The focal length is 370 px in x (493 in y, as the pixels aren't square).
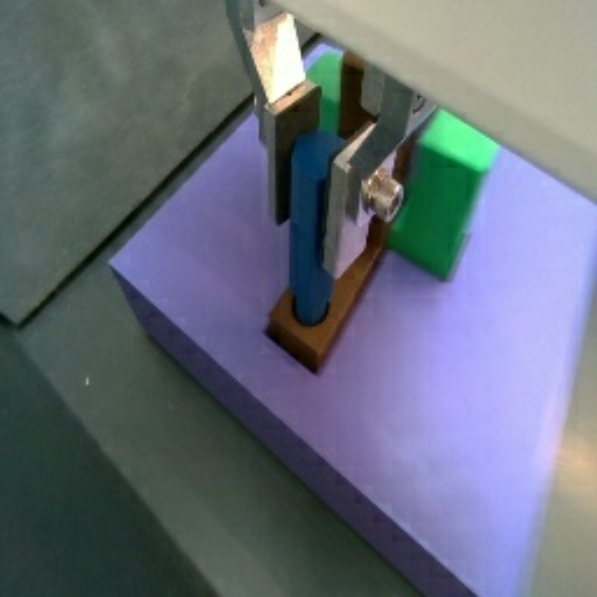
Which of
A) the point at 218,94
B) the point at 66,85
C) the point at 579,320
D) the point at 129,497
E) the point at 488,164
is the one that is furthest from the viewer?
the point at 218,94

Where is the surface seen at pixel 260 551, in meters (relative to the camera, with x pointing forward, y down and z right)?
(0.190, 0.098, -0.016)

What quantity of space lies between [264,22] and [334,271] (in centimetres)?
6.8

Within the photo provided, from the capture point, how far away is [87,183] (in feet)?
0.929

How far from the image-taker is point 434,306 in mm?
190

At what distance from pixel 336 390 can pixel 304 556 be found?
0.234 feet

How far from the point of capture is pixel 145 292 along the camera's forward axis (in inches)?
7.95

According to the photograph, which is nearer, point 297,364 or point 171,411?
point 297,364

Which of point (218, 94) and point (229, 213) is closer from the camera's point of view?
point (229, 213)

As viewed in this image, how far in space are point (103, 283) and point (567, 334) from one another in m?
0.298

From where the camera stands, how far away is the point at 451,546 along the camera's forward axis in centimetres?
14.0

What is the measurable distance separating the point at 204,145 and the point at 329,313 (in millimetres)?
228

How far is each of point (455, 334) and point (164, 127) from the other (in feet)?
0.884

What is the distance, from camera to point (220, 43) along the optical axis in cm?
35.2

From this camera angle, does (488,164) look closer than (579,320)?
Yes

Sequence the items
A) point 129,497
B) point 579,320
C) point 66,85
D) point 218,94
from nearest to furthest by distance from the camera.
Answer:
point 579,320 < point 129,497 < point 66,85 < point 218,94

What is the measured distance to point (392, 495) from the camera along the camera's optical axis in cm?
14.9

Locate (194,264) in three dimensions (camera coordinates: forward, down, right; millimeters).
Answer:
(209, -16, -55)

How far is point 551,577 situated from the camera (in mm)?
180

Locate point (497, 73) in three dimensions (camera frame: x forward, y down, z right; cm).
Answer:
(6.2, -2.9, 3.5)

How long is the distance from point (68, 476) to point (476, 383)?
226 mm

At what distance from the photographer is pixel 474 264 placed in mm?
202

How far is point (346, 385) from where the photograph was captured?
0.172m
